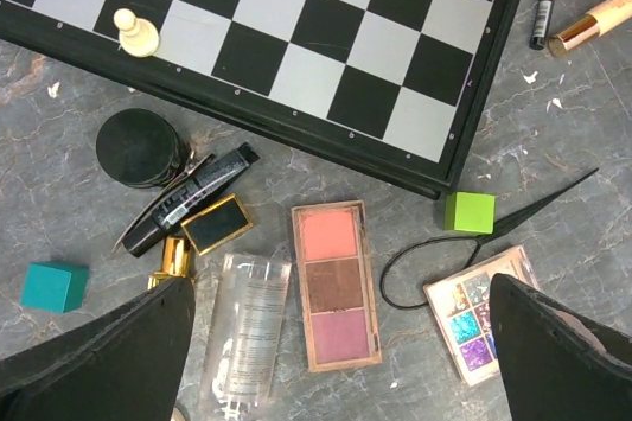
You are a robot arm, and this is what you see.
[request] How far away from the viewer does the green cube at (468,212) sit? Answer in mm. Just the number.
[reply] 320
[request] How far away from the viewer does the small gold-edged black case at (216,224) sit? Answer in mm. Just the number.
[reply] 309
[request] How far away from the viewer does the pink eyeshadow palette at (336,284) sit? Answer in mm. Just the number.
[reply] 328
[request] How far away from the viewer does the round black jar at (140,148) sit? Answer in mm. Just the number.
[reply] 295
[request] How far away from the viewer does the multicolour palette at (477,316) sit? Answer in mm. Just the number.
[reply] 335
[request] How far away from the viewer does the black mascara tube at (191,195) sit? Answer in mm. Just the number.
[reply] 309
